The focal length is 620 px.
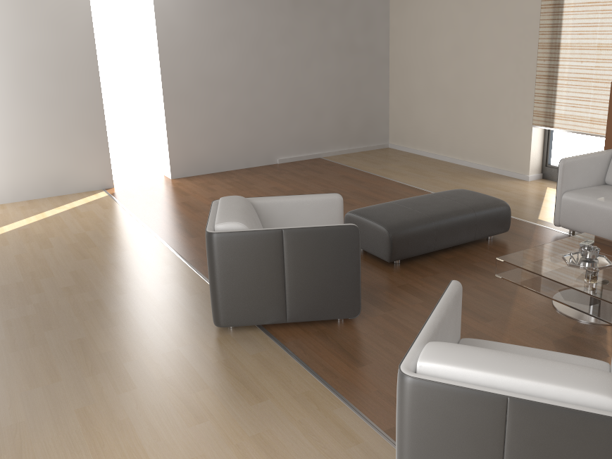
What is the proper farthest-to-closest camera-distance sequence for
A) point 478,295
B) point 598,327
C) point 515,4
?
point 515,4 → point 478,295 → point 598,327

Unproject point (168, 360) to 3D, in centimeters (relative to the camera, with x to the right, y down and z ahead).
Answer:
(-78, 74, 358)

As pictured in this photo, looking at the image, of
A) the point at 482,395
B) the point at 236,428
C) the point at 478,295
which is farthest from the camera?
the point at 478,295

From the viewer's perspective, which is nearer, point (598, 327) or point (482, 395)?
point (482, 395)

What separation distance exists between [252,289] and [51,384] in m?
1.19

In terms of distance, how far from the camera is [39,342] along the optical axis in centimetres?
385

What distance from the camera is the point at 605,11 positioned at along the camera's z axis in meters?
5.95

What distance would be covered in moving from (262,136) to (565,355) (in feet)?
20.2

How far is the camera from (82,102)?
7.13 metres

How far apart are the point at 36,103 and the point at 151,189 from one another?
153 cm

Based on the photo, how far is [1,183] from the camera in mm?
6938

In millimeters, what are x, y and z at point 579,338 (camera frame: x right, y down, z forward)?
(1606, 638, 3625)

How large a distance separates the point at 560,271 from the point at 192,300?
7.96ft

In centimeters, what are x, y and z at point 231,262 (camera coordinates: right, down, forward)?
(-44, 20, 370)

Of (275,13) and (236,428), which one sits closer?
(236,428)

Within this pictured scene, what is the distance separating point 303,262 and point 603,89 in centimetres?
415

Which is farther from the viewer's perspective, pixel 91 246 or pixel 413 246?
pixel 91 246

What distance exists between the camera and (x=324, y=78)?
8.59m

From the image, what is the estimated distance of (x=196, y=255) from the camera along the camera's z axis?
521 centimetres

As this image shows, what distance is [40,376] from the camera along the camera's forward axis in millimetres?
3466

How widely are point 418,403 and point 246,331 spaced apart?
1.93m

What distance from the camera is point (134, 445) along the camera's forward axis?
2.86m

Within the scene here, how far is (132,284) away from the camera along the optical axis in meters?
4.66
